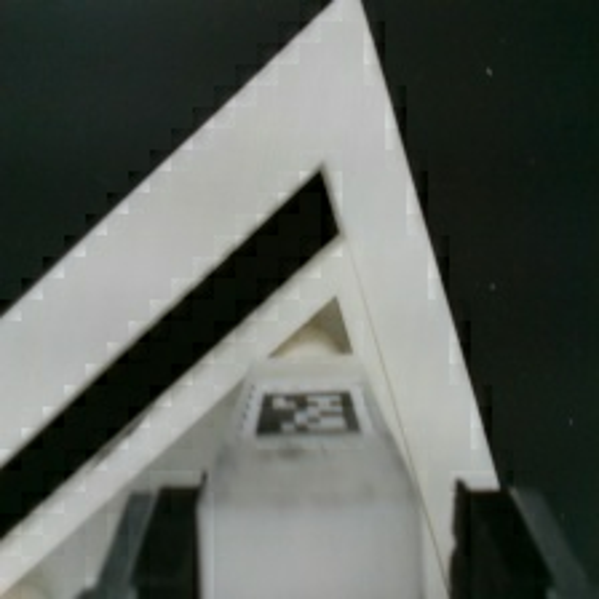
Estimate the distance between the camera and pixel [73, 236].
Answer:
14.8cm
Relative to the camera, is pixel [108, 207] farther off than pixel [351, 386]?
Answer:
yes
Depth reading at pixel [295, 28]?
Answer:
14.4cm
What's the distance to pixel [552, 180] from the camera position?
Answer:
14.8cm
distance camera pixel [36, 41]
Answer:
14.4cm
